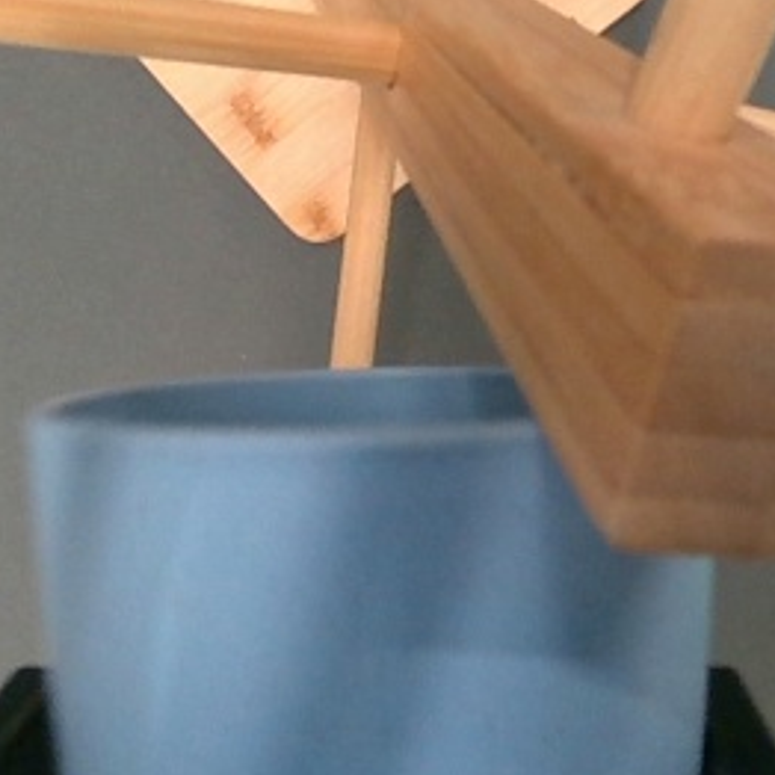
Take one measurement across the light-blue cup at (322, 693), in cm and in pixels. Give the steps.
Physical span ~ 6.8 cm
Opposite edges: (54, 693), (702, 693)
Span in pixels = 702 - 54 = 648 px
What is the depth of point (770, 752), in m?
0.128
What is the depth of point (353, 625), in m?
0.102
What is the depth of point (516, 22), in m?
0.164
